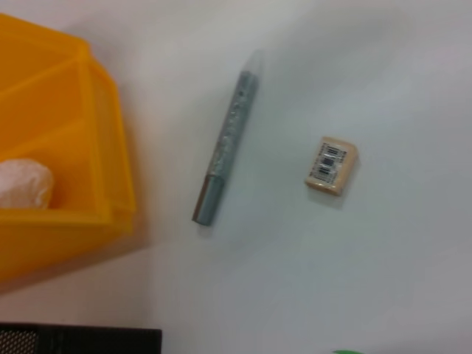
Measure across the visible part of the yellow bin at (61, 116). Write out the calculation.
Real size ≈ 15.3 cm
Opposite edges: (67, 35), (67, 257)
Size in the image = 257 − 35 = 222 px
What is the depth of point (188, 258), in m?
0.307
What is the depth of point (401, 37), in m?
0.304
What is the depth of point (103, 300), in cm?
31.9
